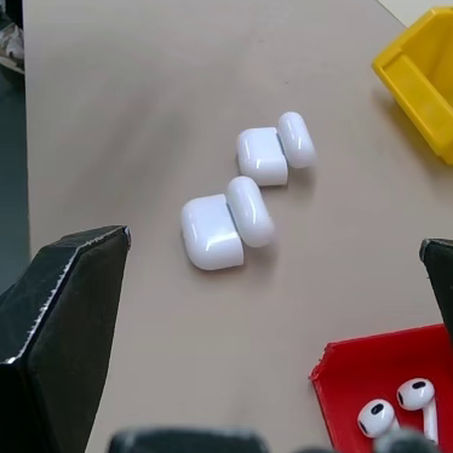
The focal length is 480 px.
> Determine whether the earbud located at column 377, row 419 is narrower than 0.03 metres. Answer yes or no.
yes
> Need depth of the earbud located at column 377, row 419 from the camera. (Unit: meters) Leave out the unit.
0.207
